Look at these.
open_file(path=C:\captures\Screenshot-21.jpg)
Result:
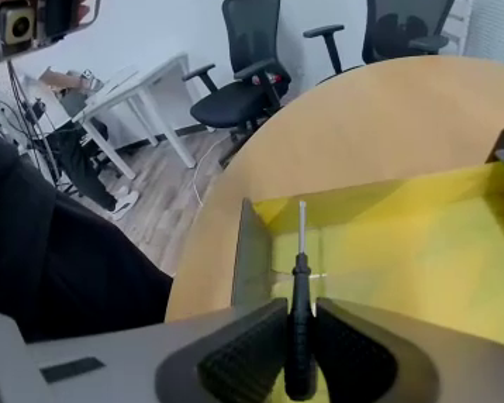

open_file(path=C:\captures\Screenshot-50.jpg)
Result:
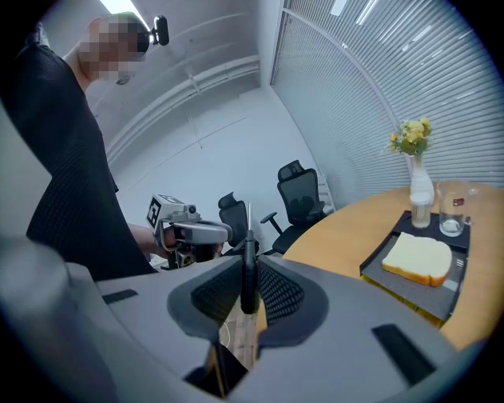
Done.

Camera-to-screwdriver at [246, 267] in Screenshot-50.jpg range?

0.10 meters or so.

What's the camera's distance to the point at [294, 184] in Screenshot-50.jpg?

Looks like 1.33 meters.

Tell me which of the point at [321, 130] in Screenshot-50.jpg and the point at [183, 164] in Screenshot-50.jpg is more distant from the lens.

Looks like the point at [183, 164] in Screenshot-50.jpg.

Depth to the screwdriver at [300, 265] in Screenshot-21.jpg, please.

Its depth is about 0.12 meters.

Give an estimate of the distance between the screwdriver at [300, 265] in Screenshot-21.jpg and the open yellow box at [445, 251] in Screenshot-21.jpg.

roughly 0.12 meters

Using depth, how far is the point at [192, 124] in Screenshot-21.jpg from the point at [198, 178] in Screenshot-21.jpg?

It comes to 0.74 meters.

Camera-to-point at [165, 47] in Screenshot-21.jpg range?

1.45 meters or so.

